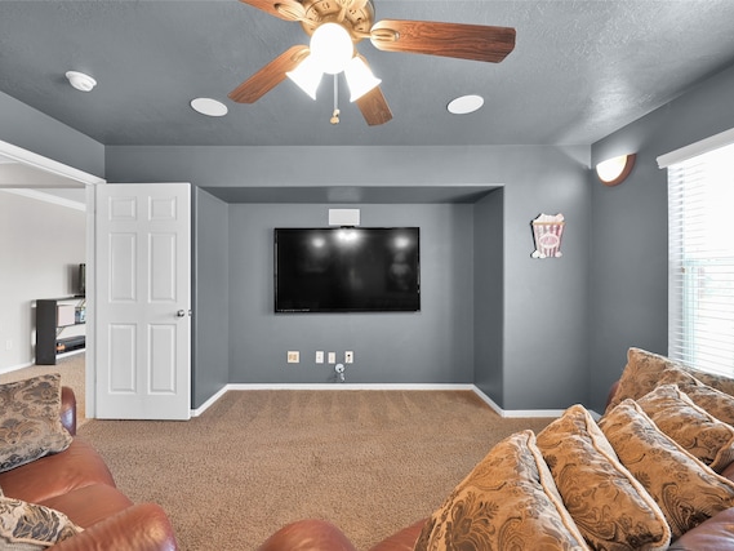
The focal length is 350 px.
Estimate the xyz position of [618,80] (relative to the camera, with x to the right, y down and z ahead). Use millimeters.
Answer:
(1529, -1190, 2187)

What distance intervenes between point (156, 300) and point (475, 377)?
10.7 ft

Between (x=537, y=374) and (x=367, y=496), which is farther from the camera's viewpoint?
(x=537, y=374)

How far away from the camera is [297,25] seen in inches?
64.2

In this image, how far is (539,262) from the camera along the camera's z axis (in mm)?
3202

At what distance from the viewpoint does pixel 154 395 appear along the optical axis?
291 cm

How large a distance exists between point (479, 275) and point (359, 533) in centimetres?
269

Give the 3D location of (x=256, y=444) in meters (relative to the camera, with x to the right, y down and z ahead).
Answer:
(-0.84, 1.26, 2.54)

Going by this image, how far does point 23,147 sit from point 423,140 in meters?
2.97

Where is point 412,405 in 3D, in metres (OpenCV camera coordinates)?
(0.43, 1.26, 3.36)

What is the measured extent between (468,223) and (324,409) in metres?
2.46

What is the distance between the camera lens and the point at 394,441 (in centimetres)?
262

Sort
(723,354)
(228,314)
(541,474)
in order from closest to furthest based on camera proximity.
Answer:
(541,474) < (723,354) < (228,314)

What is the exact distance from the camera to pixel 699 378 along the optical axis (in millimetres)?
1559

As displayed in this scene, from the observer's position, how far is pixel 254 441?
102 inches

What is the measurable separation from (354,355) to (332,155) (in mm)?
2086

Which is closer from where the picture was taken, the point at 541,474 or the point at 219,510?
the point at 541,474

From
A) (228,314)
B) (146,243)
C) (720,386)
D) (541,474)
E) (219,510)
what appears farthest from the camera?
(228,314)

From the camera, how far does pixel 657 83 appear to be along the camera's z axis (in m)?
2.22

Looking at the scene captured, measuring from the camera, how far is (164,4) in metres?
1.49

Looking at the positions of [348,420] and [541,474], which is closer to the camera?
[541,474]

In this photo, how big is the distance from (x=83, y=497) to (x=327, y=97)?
94.7 inches

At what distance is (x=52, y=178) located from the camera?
139 inches
